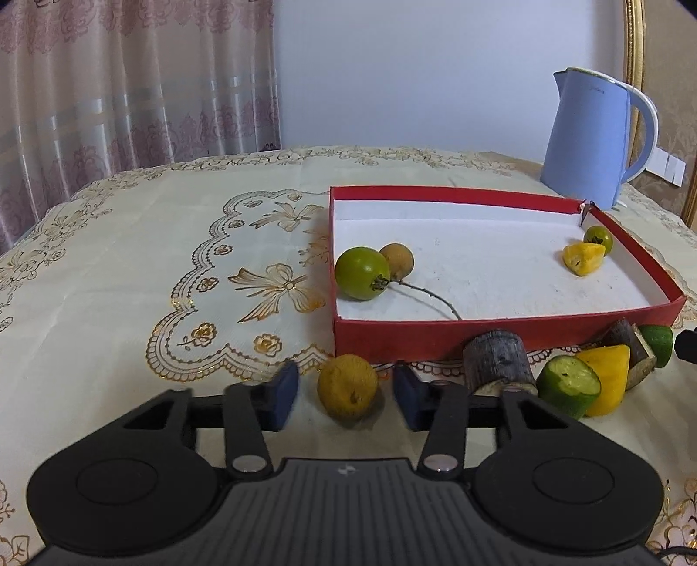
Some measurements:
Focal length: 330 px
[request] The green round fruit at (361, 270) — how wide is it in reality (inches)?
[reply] Around 1.4 inches across.
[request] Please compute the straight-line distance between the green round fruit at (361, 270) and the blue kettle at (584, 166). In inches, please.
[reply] The distance is about 18.3 inches.
